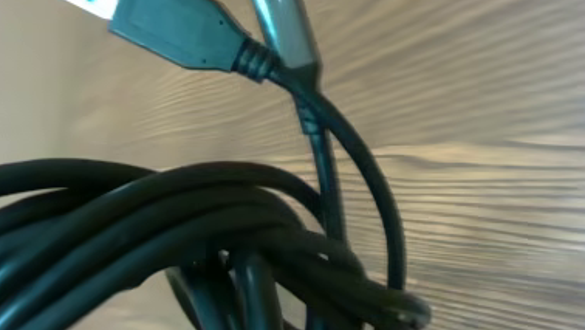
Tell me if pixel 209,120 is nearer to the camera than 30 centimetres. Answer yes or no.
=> No
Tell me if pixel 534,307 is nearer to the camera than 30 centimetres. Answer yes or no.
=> Yes
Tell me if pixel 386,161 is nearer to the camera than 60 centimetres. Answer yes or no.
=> Yes
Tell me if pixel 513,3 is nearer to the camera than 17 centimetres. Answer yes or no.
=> No
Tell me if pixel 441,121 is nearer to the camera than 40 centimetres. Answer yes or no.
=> Yes
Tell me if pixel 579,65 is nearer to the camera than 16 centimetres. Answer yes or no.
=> No
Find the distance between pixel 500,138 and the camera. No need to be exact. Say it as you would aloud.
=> Twenty-eight centimetres
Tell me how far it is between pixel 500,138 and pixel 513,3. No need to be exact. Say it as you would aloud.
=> Eight centimetres
